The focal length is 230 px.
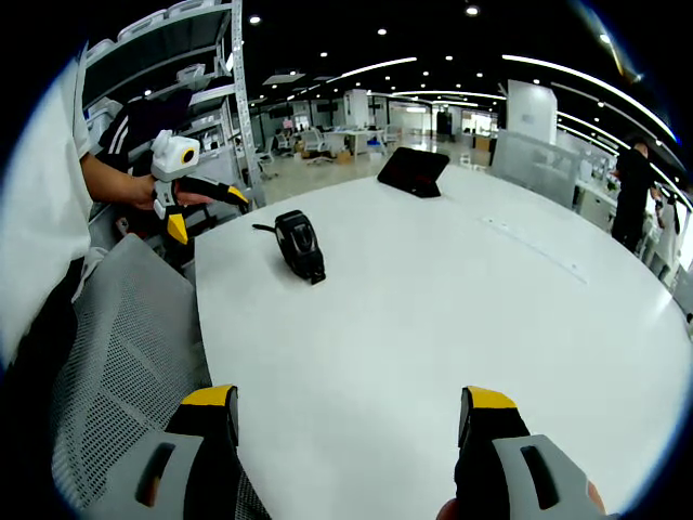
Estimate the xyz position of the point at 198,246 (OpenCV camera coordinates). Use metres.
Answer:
(-0.360, -0.071, 0.458)

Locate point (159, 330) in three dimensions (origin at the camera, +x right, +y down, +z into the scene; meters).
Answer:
(-0.235, 0.068, 0.205)

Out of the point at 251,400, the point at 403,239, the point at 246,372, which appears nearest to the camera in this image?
the point at 251,400

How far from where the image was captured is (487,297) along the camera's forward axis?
0.859ft

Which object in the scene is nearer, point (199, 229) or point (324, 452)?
point (324, 452)

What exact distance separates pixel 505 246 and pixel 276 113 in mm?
6271

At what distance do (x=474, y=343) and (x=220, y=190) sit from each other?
447mm

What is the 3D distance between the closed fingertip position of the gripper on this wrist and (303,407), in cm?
9.0

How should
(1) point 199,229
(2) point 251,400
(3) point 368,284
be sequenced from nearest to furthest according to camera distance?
(2) point 251,400
(3) point 368,284
(1) point 199,229

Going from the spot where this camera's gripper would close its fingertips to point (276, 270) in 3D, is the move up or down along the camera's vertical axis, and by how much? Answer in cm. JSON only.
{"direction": "up", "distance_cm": 7.1}

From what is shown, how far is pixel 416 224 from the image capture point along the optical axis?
1.377ft

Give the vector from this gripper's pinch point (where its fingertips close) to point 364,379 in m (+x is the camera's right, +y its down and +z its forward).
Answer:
(0.009, 0.035, 0.073)

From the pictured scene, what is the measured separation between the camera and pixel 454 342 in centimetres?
21.9

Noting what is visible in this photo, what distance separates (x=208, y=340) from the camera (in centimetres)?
24.3

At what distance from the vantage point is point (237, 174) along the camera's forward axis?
3.718 ft

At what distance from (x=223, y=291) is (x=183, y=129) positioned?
2309mm

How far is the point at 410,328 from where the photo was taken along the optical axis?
0.239 metres

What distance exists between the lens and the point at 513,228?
0.397m

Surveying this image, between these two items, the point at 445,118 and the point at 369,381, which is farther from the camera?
the point at 445,118

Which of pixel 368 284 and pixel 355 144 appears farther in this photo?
pixel 355 144

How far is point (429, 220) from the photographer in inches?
16.92

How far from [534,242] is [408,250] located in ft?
0.938

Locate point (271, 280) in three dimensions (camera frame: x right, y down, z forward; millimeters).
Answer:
(-116, 6, 325)

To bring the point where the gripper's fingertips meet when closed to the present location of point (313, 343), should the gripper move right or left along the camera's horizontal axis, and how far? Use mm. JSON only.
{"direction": "left", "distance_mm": 43}

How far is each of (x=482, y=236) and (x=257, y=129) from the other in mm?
6119

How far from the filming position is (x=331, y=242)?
1.286ft
